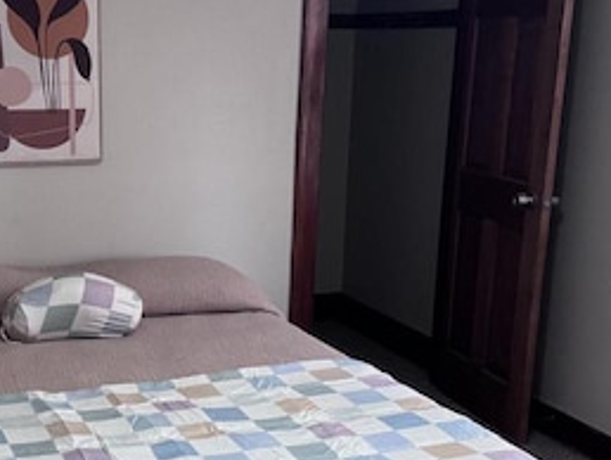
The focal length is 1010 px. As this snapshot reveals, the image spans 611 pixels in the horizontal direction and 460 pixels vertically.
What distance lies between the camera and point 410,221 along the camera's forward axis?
16.5 feet

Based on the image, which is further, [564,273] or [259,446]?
[564,273]

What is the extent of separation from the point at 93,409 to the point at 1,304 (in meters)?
0.89

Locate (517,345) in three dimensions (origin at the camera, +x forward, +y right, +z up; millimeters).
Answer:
(3875, 778, -430)

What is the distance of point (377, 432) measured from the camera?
2.45 m

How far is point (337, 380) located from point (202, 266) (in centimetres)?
96

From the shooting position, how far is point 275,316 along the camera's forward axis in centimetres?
354

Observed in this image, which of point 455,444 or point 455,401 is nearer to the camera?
point 455,444

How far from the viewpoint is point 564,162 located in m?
4.06

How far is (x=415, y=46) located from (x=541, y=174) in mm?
1415

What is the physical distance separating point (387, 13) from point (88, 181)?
2.07 meters

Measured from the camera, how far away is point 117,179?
3.72 meters

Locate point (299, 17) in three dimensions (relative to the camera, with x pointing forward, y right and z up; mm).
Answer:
(3946, -30, 817)

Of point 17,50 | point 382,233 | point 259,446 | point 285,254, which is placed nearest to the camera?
point 259,446

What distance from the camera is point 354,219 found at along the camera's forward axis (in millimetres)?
5523

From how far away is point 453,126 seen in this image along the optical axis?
4364mm

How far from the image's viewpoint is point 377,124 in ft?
17.3

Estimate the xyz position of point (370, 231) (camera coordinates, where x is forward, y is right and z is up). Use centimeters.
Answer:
(536, 33, -1)

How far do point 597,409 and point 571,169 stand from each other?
0.90 m

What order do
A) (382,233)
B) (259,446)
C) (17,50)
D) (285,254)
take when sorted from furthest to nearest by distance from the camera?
(382,233), (285,254), (17,50), (259,446)

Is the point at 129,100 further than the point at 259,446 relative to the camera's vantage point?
Yes

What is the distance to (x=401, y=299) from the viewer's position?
5.07 meters

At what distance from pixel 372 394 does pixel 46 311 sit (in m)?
1.07
